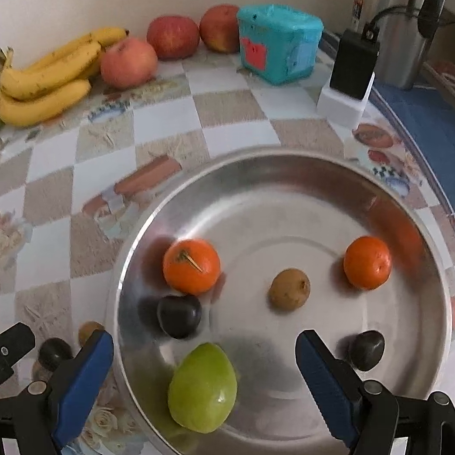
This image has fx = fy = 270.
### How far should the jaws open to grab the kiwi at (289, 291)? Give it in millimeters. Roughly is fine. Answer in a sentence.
That'd be about 24 mm.

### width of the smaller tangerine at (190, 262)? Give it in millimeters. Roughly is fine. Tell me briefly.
About 36 mm, judging by the image.

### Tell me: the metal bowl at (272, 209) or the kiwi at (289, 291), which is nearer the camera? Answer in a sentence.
The kiwi is closer to the camera.

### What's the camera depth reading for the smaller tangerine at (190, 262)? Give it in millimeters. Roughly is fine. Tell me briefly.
Depth: 158 mm.

